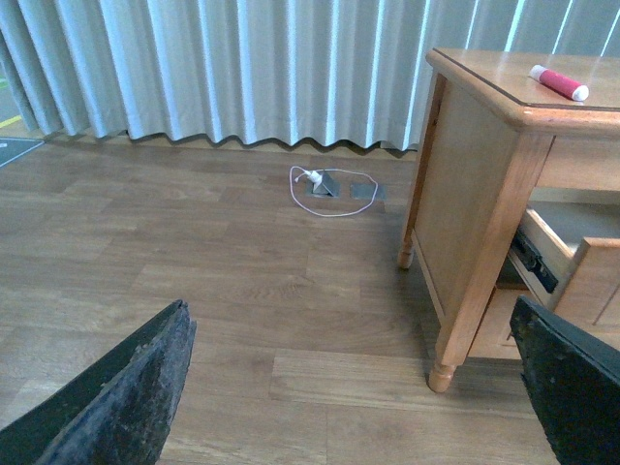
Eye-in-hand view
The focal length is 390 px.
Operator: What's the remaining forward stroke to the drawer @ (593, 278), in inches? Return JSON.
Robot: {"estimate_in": 9.0}
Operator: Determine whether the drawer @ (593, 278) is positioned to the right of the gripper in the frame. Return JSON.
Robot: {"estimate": true}
